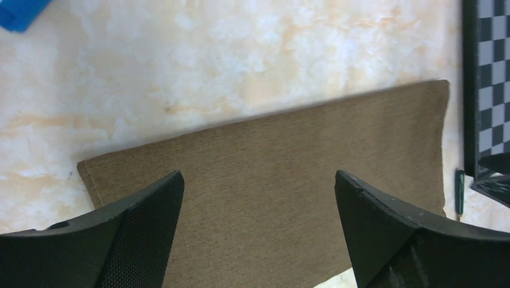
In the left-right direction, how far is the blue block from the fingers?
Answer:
169 mm to the left
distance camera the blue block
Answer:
About 182 mm
